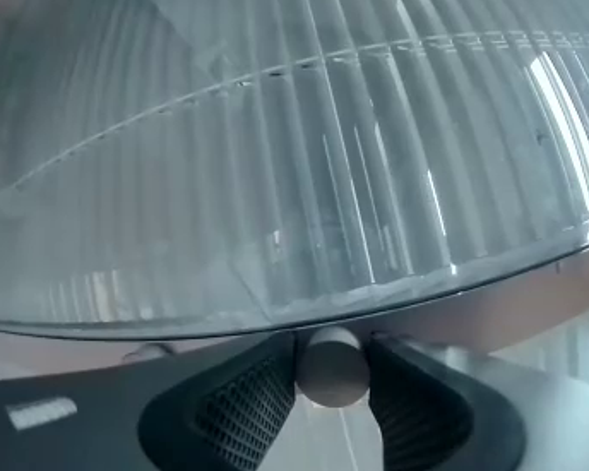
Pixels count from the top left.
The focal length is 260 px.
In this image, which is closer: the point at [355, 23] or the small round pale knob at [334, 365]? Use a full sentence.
Looking at the point at [355, 23] and the small round pale knob at [334, 365], the camera sits closer to the small round pale knob at [334, 365].
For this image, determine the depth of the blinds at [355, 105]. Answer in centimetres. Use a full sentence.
The blinds at [355, 105] appears at a camera distance of 14.7 cm.
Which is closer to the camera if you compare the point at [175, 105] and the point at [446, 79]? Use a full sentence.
Comparing how far the point at [175, 105] and the point at [446, 79] are from the camera, the nearer is the point at [446, 79].
